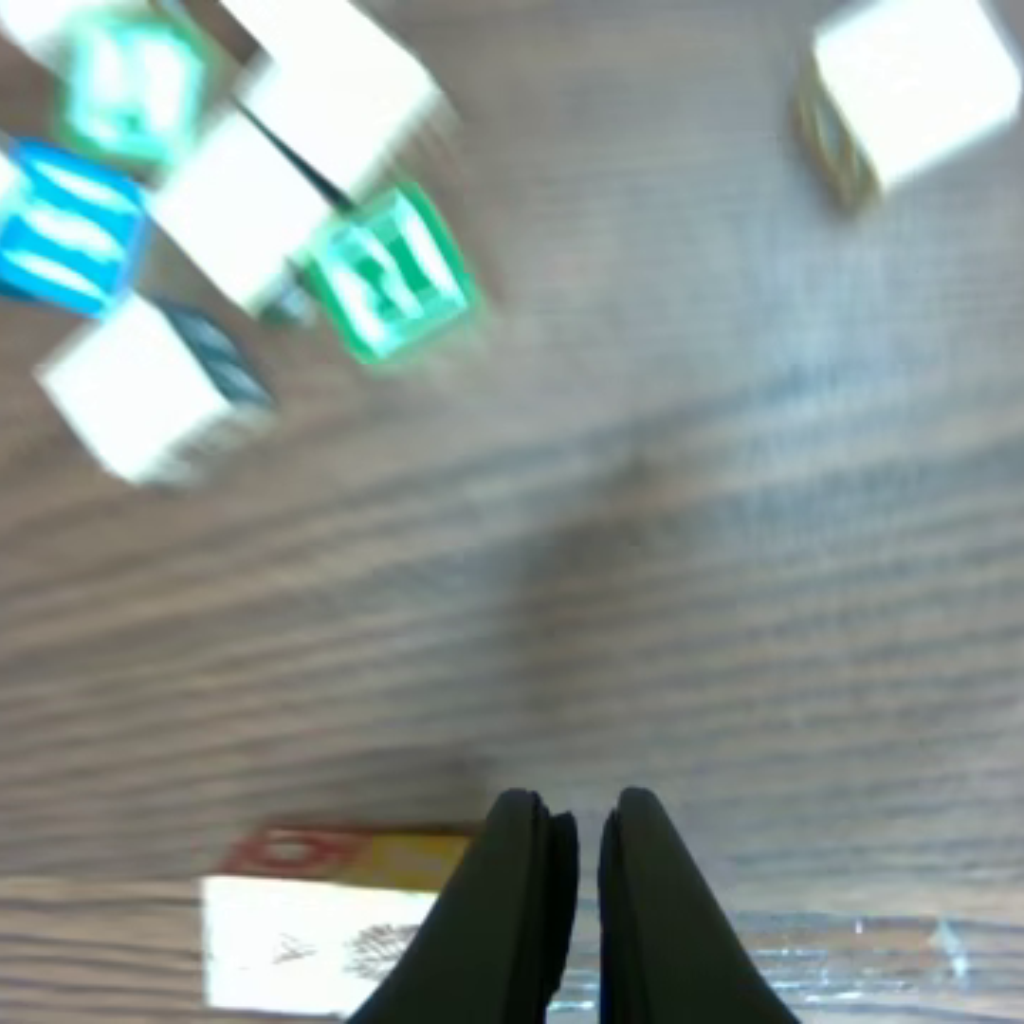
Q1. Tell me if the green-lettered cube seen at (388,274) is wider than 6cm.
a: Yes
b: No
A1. b

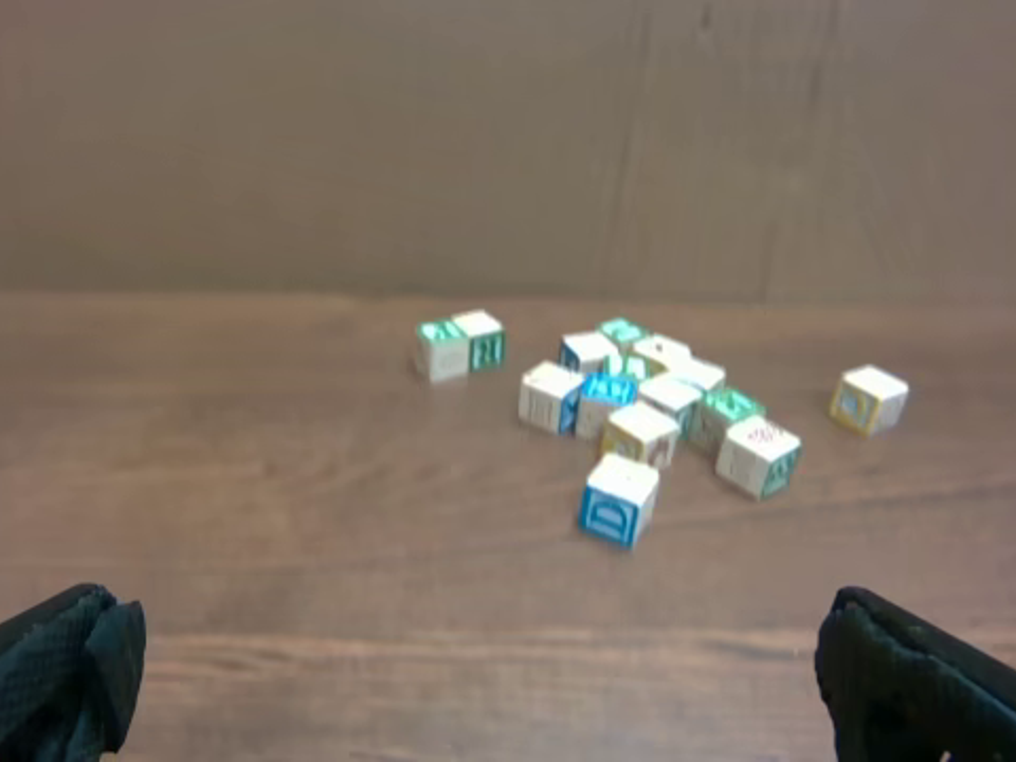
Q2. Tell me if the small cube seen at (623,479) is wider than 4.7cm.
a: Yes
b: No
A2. b

